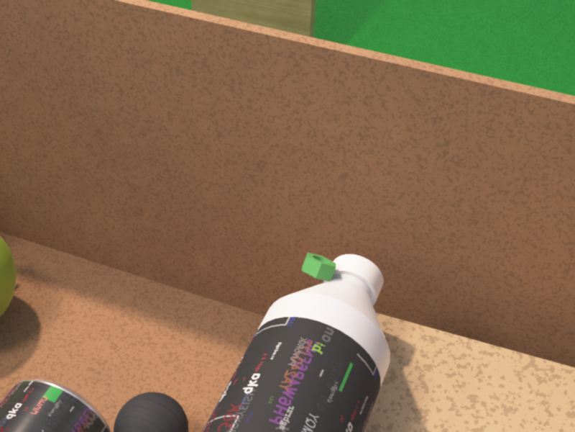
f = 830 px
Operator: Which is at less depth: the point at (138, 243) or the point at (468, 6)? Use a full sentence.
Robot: Checking the point at (138, 243) against the point at (468, 6), the one with less depth is the point at (138, 243).
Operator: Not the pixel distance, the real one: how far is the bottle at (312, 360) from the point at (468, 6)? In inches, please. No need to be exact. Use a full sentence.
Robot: The real-world distance between the bottle at (312, 360) and the point at (468, 6) is approximately 96 inches.
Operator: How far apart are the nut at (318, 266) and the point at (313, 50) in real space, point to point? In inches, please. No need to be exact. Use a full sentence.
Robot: Taking depth into account, the nut at (318, 266) and the point at (313, 50) are 4 inches apart.
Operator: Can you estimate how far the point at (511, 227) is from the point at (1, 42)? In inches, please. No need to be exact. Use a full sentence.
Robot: Measured in 3D, the distance from the point at (1, 42) to the point at (511, 227) is 13 inches.
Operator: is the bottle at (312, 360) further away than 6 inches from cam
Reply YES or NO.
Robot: YES.
